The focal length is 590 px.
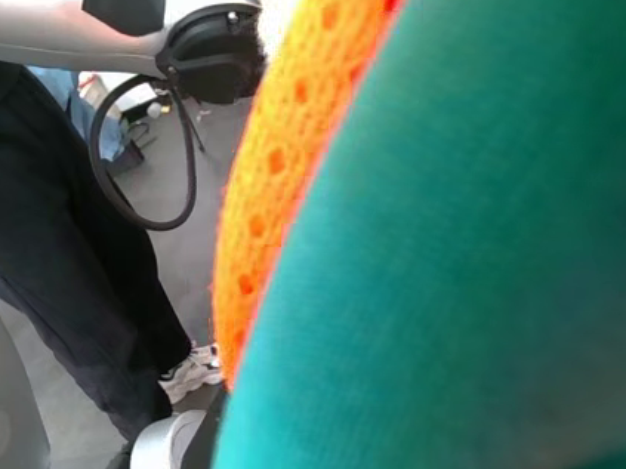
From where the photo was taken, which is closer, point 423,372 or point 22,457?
point 423,372

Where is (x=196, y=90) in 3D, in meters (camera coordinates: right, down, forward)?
(-0.065, -0.079, 0.325)

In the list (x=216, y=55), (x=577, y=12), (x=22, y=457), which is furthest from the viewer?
(x=216, y=55)

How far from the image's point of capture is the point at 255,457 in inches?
2.09

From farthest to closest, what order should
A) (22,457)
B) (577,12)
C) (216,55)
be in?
(216,55) → (22,457) → (577,12)

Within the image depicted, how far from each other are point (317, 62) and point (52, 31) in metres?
0.281

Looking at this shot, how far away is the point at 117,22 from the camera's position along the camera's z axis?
0.992ft

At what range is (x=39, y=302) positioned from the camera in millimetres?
831

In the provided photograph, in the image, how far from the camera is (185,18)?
30.8 centimetres

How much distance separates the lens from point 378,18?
5.8 centimetres

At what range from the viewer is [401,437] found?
0.166 feet

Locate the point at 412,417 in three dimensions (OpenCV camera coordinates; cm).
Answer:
(0.9, 1.6, 5.0)

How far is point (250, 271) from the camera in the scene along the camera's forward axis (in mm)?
68

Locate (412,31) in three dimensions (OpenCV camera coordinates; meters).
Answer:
(0.007, -0.015, 0.045)

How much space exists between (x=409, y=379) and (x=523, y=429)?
0.040 ft

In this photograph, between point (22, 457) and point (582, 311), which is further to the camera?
point (22, 457)

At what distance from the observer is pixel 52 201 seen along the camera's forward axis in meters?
0.808

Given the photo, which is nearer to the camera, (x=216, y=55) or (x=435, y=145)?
(x=435, y=145)

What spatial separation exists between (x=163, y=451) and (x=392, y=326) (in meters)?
0.368

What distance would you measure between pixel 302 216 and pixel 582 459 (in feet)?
0.116

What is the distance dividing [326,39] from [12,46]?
11.46 inches

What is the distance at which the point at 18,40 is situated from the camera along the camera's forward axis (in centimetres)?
29.5
